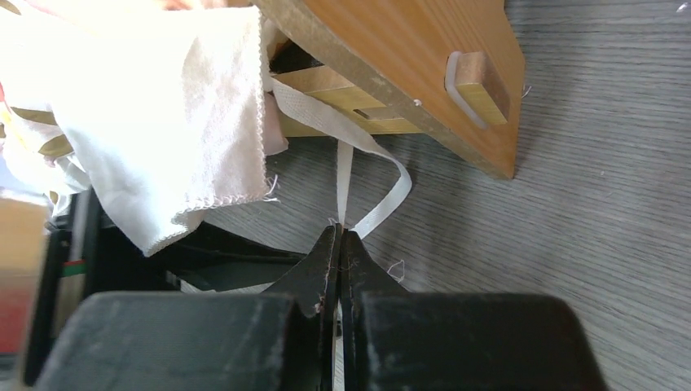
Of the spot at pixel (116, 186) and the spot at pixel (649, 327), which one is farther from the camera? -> the spot at pixel (649, 327)
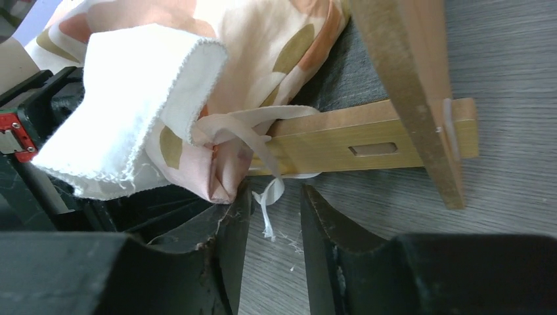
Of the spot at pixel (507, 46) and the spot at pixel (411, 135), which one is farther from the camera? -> the spot at pixel (507, 46)
